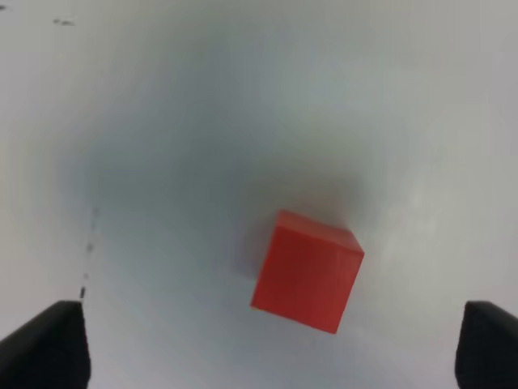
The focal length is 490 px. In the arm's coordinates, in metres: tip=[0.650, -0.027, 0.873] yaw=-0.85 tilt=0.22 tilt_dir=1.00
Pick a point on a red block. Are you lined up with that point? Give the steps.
Red block: pixel (313, 258)
Where the gripper would land: (283, 220)
Offset right in the image ≈ 0.014 m
Offset up in the image ≈ -0.015 m
Image right, in the arm's axes = (cos(yaw), sin(yaw)) = (cos(-0.85), sin(-0.85)) = (0.660, -0.751)
Image up, in the arm's axes = (-sin(yaw), cos(yaw)) = (0.751, 0.660)
Move = offset right · image right + offset up · image up = 0.014 · (0.660, -0.751) + (-0.015) · (0.751, 0.660) = (-0.002, -0.020) m
Target = tip + move = (0.650, -0.027) + (-0.002, -0.020) = (0.648, -0.047) m
Length of the move = √((-0.002)² + (-0.020)²) = 0.02010 m
Lined up (within 0.02 m)? 0.02010 ≥ 0.02, so no
